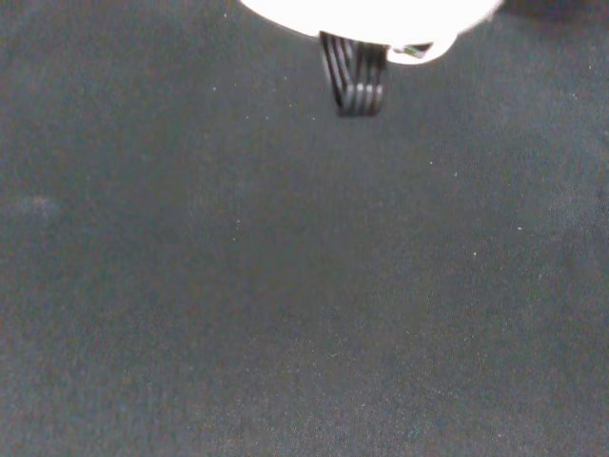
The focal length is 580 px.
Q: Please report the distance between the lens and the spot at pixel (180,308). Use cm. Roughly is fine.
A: Roughly 21 centimeters.
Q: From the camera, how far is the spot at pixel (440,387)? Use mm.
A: It's roughly 204 millimeters from the lens.
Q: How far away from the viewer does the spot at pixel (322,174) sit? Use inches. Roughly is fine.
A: It's roughly 9 inches from the lens.
